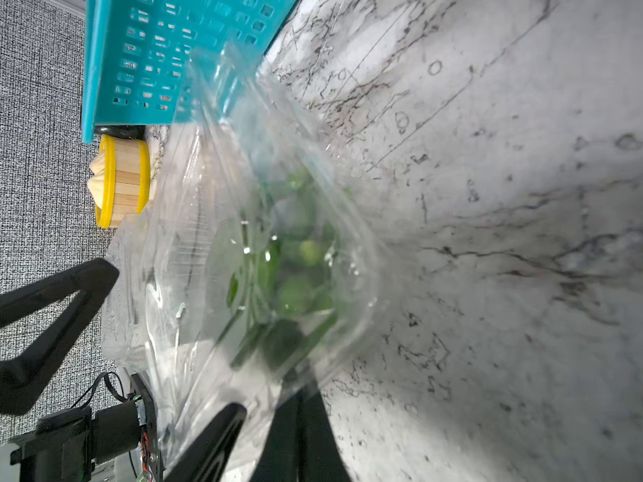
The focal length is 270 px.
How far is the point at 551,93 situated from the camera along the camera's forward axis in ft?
0.297

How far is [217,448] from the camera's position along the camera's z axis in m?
0.087

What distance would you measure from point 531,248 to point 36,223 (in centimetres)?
81.2

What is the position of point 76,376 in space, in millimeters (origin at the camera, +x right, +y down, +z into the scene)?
(-550, 284, 570)

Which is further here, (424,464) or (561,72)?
(424,464)

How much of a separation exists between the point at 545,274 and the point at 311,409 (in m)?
0.082

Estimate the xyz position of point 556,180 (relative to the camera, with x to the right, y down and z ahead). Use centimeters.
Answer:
(7.2, -1.7, 9.0)

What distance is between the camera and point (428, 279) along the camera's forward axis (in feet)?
0.384

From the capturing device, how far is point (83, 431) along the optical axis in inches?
13.38

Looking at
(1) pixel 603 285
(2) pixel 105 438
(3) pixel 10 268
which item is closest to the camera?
(1) pixel 603 285

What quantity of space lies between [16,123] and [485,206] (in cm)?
84.2

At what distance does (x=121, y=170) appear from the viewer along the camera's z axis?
16.88 inches

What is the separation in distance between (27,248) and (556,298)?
816 mm

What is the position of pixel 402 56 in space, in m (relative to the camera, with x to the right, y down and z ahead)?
(0.037, -0.080, 0.127)

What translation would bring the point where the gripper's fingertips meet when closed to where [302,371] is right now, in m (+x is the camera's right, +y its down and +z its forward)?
(-0.001, 0.002, 0.015)

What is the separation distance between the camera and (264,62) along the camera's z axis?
0.662 feet

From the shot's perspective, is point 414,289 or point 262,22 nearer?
point 414,289

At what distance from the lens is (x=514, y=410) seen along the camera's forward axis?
0.316 feet

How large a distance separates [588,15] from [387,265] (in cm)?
9.8

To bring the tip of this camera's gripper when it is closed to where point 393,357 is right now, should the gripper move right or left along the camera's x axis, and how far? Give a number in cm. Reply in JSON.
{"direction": "right", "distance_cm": 3.9}

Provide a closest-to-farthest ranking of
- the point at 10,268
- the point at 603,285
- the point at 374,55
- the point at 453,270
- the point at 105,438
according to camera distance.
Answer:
1. the point at 603,285
2. the point at 453,270
3. the point at 374,55
4. the point at 105,438
5. the point at 10,268

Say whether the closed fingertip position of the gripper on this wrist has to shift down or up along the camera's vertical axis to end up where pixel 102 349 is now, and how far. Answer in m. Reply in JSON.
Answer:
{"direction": "down", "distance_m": 0.068}

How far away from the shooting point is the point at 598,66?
84 millimetres

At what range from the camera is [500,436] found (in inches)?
3.89

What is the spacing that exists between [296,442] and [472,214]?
9.2 cm

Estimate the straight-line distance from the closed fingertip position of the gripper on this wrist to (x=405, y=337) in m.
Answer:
0.052

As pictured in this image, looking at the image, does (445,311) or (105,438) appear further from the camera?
(105,438)
